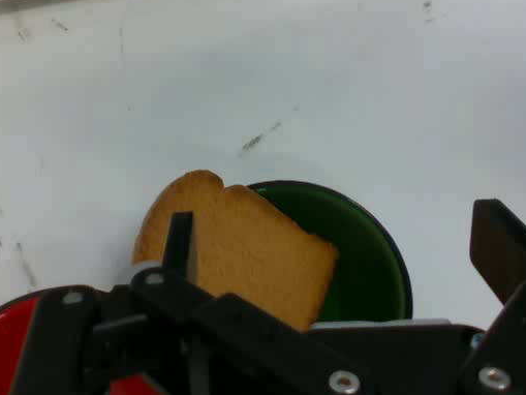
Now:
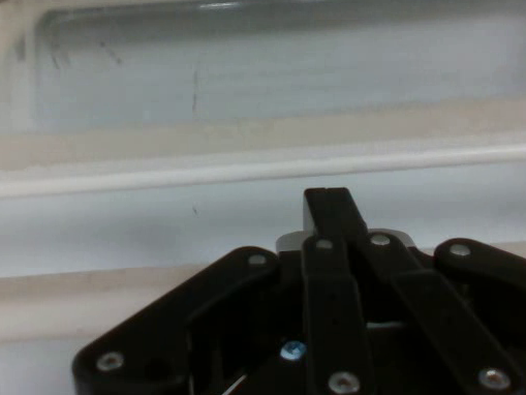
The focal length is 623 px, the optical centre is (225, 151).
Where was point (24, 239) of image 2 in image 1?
[15, 144]
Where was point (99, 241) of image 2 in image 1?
[68, 138]
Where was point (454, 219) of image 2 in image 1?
[298, 94]
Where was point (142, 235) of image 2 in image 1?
[97, 131]
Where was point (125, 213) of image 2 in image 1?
[84, 120]
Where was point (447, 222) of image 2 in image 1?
[295, 96]
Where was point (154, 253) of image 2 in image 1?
[106, 140]
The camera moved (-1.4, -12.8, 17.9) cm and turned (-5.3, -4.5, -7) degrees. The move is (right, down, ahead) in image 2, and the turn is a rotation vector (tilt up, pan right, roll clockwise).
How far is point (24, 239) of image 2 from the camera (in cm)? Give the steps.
In image 1: (15, 144)
Lens distortion: small
Without the rotation = (15, 144) rotated by (5.3, 4.5, 7) degrees = (73, 65)
Disparity in y = 65 - 239 = -174 px
Pixels from centre = 65 - 151 = -86 px
Depth = (focal length × move down - pixels from centre × move ahead) / disparity = (623 × (-12.8) - (-86) × 17.9) / (-174) = (-7974.4 - (-1539.4)) / (-174) = -6435 / (-174) = 37.0 cm
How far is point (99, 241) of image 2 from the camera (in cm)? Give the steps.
In image 1: (68, 138)
Lens distortion: small
Without the rotation = (68, 138) rotated by (5.3, 4.5, 7) degrees = (124, 65)
Disparity in y = 65 - 241 = -176 px
Pixels from centre = 65 - 151 = -86 px
Depth = (focal length × move down - pixels from centre × move ahead) / disparity = (623 × (-12.8) - (-86) × 17.9) / (-176) = (-7974.4 - (-1539.4)) / (-176) = -6435 / (-176) = 36.6 cm
